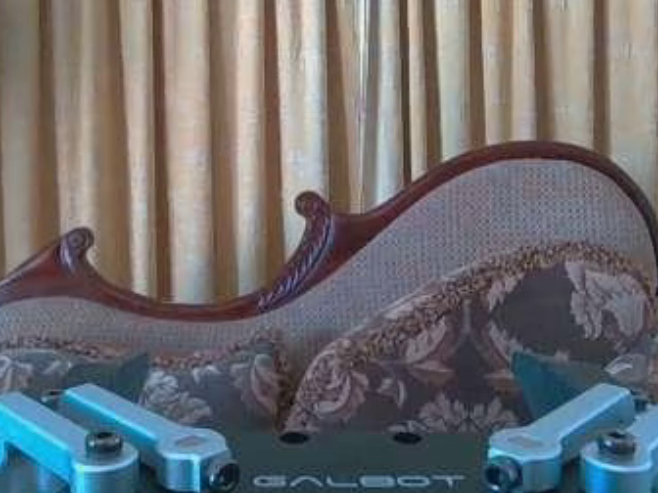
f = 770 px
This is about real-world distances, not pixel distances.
Between pixel (482,179) and pixel (28,6), the distance is 1.51 m.
Pixel (412,255) has a depth from the camera of 1.75 m.
Pixel (339,345) appears at a camera distance of 1.58 m.
Along the camera's viewing axis, pixel (492,120) is 2.35 m out.
distance from pixel (492,120) to pixel (484,308) is roughly 0.98 m
The camera sees pixel (484,83) at a depth of 2.33 m.
